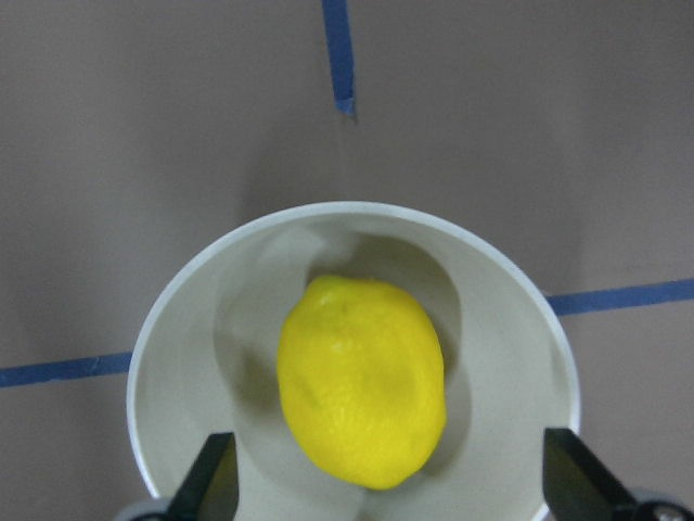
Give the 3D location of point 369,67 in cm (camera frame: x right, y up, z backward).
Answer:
(0.8, 7.9, -20.8)

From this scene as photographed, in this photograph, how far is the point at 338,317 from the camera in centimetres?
18.9

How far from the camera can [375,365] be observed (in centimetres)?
18.5

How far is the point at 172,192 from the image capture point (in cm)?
22.3

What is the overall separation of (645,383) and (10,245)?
30.5cm

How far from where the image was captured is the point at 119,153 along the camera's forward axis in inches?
8.65

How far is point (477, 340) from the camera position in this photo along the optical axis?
217 millimetres

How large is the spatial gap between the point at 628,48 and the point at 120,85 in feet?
0.688

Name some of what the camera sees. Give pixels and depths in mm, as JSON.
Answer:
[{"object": "lemon", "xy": [360, 380], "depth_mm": 183}, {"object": "bowl", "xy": [175, 327], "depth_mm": 176}]

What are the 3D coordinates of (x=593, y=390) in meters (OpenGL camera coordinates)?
(0.117, -0.062, -0.241)

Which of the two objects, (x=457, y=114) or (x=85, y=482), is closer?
(x=457, y=114)

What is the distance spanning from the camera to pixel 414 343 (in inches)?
7.56

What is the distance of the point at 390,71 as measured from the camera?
20.8 cm

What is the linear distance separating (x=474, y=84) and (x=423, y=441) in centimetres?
14.4

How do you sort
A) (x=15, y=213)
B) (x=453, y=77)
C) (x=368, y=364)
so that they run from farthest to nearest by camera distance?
(x=15, y=213) > (x=453, y=77) > (x=368, y=364)

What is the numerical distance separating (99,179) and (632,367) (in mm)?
259

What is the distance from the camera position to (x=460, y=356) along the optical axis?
22.7cm

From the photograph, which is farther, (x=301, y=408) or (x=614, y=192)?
(x=614, y=192)
